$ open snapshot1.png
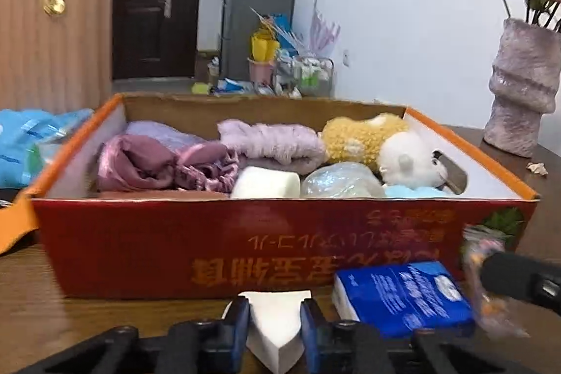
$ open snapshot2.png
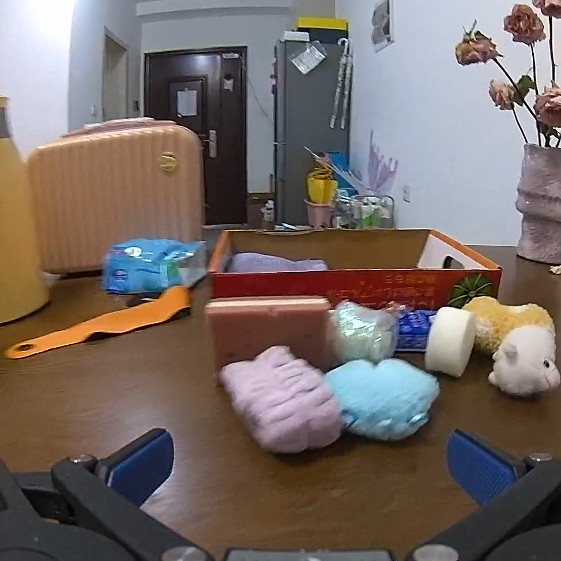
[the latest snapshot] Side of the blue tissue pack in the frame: left.
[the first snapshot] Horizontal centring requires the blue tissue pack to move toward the left.
